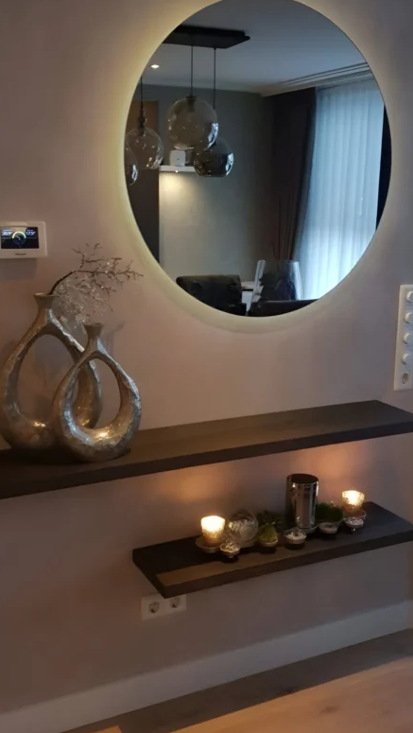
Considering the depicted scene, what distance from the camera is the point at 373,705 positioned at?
1850 mm

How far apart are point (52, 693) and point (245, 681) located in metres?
0.53

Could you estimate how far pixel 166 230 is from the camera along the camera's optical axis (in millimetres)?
1696

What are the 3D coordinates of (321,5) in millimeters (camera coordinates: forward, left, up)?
(1783, -280, 875)

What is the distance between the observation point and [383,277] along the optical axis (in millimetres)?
2009

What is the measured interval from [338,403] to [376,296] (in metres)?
0.31

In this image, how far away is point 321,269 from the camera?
1.91 metres

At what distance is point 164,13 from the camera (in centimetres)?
161

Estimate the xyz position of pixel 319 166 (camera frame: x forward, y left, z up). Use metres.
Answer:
(1.85, -0.28, 0.50)

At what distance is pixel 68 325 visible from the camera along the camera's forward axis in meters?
1.65

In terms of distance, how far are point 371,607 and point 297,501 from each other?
0.53 metres

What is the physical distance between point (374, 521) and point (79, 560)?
815 millimetres

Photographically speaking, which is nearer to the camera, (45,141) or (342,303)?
(45,141)

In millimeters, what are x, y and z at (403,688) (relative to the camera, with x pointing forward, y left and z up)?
(1837, -488, -798)

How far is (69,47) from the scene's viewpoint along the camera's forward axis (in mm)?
1538

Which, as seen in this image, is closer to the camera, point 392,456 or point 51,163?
point 51,163

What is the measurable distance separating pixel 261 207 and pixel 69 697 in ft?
4.20

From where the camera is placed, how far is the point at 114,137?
1.61 metres

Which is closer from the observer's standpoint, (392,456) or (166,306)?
(166,306)

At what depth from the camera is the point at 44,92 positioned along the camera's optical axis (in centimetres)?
153

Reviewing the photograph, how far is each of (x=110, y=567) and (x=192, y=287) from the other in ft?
2.31
